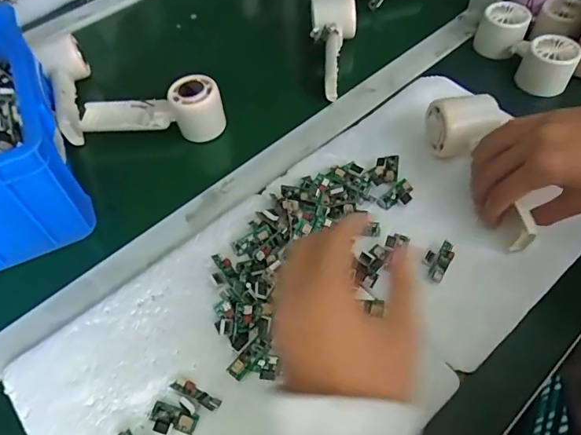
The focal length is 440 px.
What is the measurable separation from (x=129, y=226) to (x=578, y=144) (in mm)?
477

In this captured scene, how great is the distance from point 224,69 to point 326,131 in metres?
0.52

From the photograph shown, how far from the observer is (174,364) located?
34.8cm

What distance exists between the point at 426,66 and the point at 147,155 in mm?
363

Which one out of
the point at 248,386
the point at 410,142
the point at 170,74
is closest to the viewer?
the point at 248,386

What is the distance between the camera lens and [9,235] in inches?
15.86

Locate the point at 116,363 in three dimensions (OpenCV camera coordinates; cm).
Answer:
(-14.0, 11.8, 35.2)

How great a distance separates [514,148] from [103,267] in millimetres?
374

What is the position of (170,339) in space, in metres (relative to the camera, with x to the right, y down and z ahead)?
(-0.099, 0.101, 0.360)

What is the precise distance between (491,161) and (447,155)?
6.3 cm

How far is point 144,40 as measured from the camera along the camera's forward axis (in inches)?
35.04

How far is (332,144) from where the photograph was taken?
479mm

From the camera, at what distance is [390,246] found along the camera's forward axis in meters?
0.39

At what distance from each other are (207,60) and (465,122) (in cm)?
65.7

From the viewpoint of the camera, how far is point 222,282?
1.249 feet

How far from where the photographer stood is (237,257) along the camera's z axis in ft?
1.32

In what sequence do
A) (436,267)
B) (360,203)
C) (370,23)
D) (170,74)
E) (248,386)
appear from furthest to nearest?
(170,74) → (370,23) → (360,203) → (436,267) → (248,386)

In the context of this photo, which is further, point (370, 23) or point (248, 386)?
point (370, 23)

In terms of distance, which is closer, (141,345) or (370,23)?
(141,345)

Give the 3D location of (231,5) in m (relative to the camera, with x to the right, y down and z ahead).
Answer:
(-0.116, -0.416, 0.872)

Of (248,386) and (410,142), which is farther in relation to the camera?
(410,142)

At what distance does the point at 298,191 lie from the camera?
0.42m

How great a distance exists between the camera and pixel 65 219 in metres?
0.42
